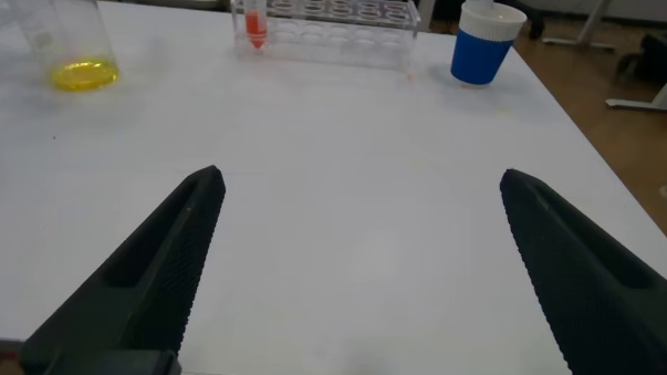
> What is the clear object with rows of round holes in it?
A test tube rack
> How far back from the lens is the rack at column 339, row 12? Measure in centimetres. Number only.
46.9
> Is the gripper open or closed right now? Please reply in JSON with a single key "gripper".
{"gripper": "open"}
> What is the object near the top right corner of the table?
A blue and white cup
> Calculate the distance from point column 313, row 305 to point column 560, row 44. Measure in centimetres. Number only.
325.0
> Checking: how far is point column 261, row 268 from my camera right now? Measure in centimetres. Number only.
25.9
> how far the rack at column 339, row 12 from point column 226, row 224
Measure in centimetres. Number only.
32.8
